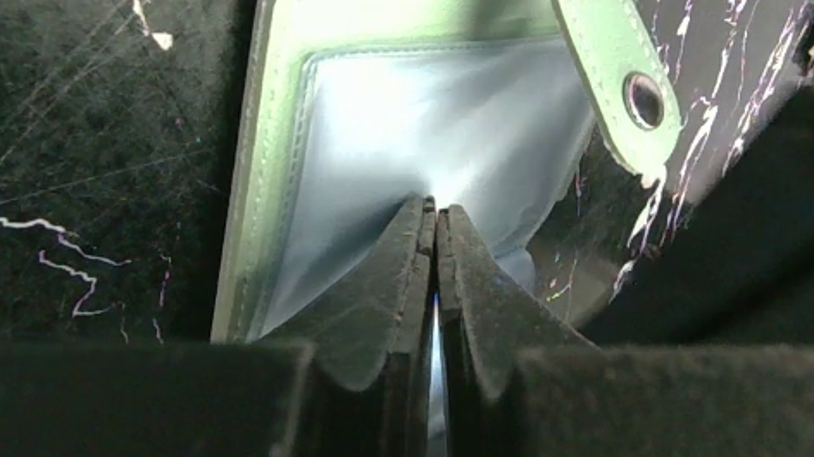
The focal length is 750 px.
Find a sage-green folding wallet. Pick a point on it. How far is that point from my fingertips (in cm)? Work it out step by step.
Where the fingertips would meet: pixel (431, 215), depth ≈ 14.9 cm
Sage-green folding wallet: pixel (438, 76), depth ≈ 13.5 cm
Ahead = object depth - fingertip depth = 13.5 - 14.9 = -1.4 cm
Right of the fingertips ≈ 0.2 cm
Down from the fingertips ≈ -2.7 cm
Total distance = √(ahead² + right² + down²) = √((-1.4)² + 0.2² + (-2.7)²) = 3.0 cm
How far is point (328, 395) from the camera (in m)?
0.040
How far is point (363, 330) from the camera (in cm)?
8.3
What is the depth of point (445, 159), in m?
0.151
